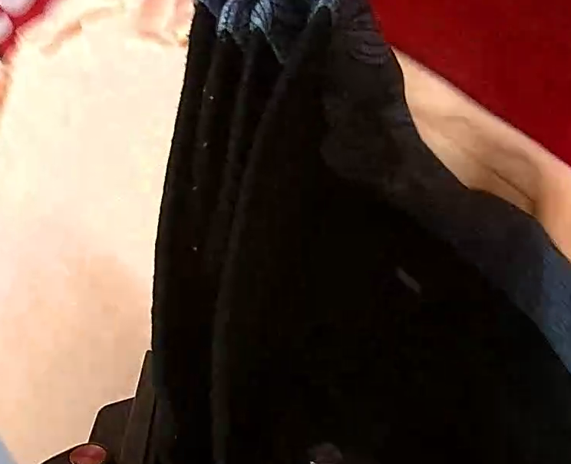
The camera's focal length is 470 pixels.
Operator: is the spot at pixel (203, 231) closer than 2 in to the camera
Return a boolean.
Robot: False
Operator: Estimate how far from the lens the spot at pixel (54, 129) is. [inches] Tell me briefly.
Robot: Approximately 14.8 in.
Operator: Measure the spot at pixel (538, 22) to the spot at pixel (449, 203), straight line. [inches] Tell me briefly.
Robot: It's about 3.8 in.
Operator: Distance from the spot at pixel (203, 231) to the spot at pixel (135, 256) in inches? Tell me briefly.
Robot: approx 10.0 in
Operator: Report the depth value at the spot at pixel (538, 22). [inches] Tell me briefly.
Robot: Somewhere near 7.1 in.
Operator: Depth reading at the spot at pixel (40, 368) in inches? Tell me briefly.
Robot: I'd say 14.2 in.
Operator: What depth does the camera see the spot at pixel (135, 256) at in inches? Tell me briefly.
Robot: Its depth is about 12.9 in.
